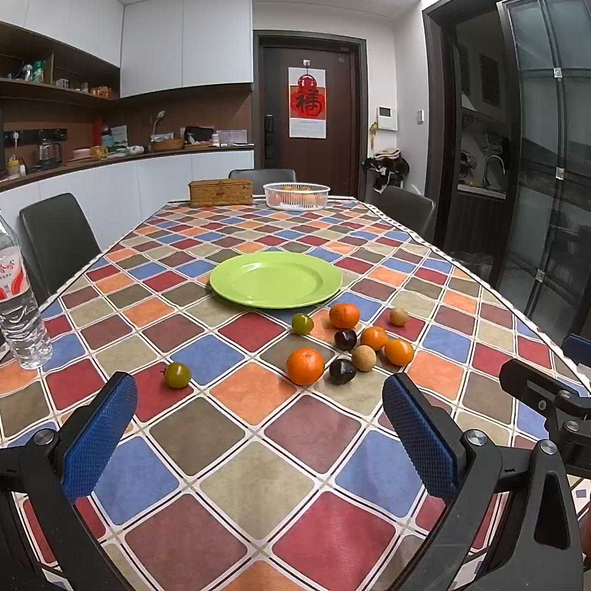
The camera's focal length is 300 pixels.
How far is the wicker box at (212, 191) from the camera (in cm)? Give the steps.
Physical size ≈ 25.1 cm
Opposite edges: (190, 193), (252, 190)
Apparent size = √((252 − 190)² + (193 − 190)²) = 62 px
Distance = focal length × physical size ÷ apparent size = 300 × 25.1 ÷ 62 = 121.5 cm
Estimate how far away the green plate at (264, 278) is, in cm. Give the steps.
Physical size ≈ 21.8 cm
Opposite edges: (210, 279), (341, 279)
Apparent size = 341 − 210 = 131 px
Distance = focal length × physical size ÷ apparent size = 300 × 21.8 ÷ 131 = 49.9 cm
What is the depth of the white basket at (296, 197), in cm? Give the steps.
Physical size ≈ 23.3 cm
Opposite edges: (265, 195), (327, 197)
Apparent size = √((327 − 265)² + (197 − 195)²) = 62 px
Distance = focal length × physical size ÷ apparent size = 300 × 23.3 ÷ 62 = 112.7 cm
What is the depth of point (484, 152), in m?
2.126
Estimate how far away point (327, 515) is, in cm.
17.0
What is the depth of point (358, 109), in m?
2.196
